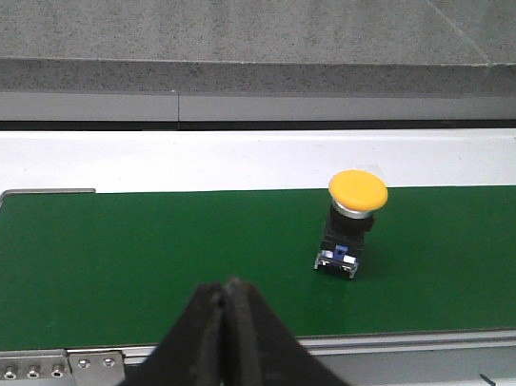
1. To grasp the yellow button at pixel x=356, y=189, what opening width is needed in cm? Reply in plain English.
3.8 cm, roughly.
